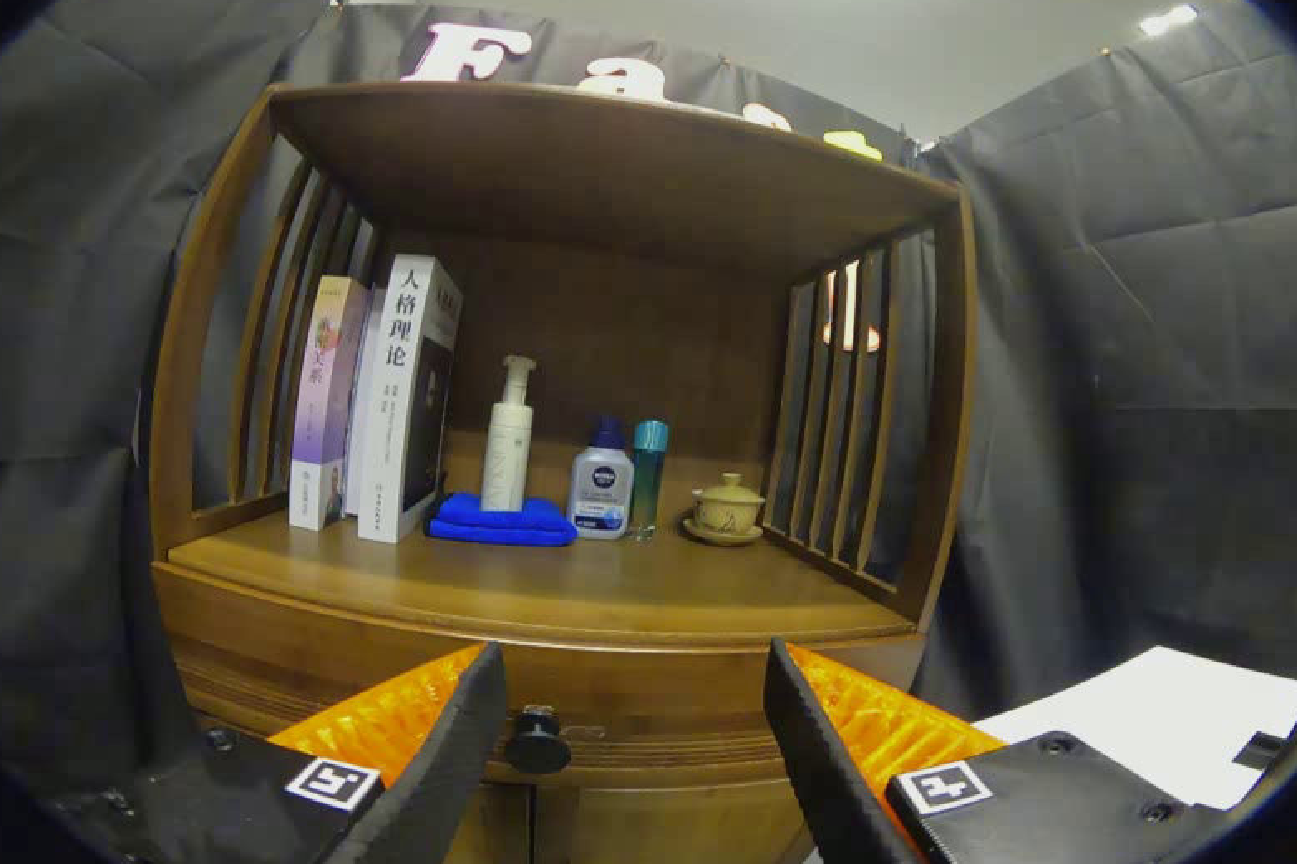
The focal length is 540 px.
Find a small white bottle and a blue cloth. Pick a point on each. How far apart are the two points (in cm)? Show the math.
Small white bottle: at (510, 433), depth ~ 52.8 cm
Blue cloth: at (539, 528), depth ~ 48.3 cm
Offset in the image plane ~ 10.7 cm
Depth offset = 52.8 - 48.3 = 4.5 cm
Distance = sqrt(offset in the image plane**2 + depth offset**2) = sqrt(10.7**2 + 4.5**2) = 11.6 cm
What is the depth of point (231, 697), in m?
0.238
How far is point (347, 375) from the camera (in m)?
0.427
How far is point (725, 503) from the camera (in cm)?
57.4
